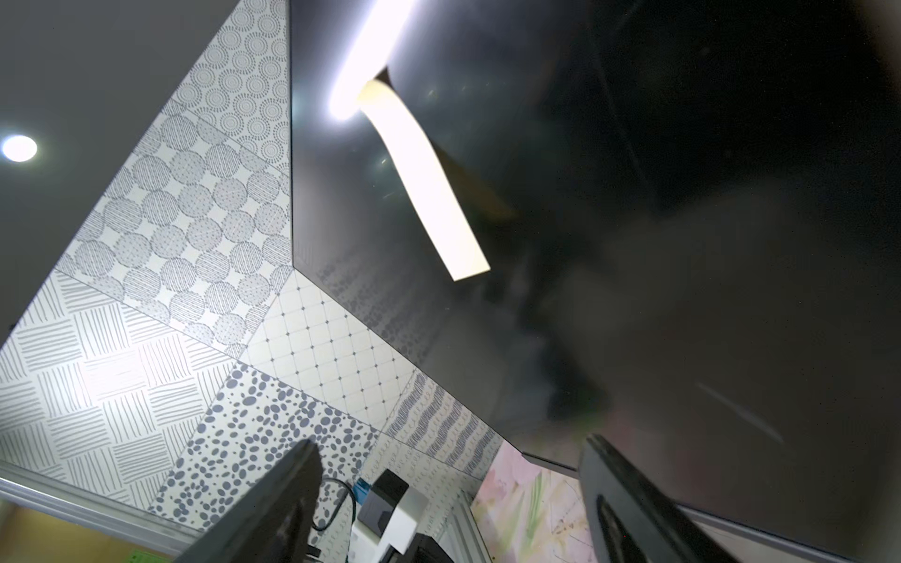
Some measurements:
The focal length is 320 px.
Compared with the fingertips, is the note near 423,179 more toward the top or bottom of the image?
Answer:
top
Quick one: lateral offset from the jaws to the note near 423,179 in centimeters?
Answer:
left: 1.0cm
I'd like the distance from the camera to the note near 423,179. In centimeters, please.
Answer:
12.0cm
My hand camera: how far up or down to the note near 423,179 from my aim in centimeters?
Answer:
up: 6.5cm
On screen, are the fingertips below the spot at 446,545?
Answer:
no
